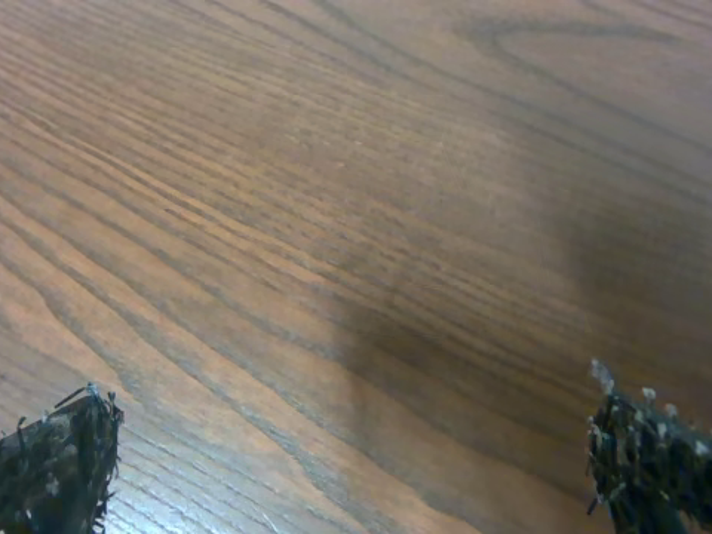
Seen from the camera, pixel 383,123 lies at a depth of 0.24 meters.
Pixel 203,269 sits 0.21 meters from the camera.
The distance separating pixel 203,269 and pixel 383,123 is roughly 0.11 meters.
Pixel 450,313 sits 0.21 meters from the camera.
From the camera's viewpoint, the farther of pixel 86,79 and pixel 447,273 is pixel 86,79.
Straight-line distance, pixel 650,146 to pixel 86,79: 0.29 meters.
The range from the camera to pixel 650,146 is 0.24 meters.
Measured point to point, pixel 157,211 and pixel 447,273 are 0.14 meters apart.
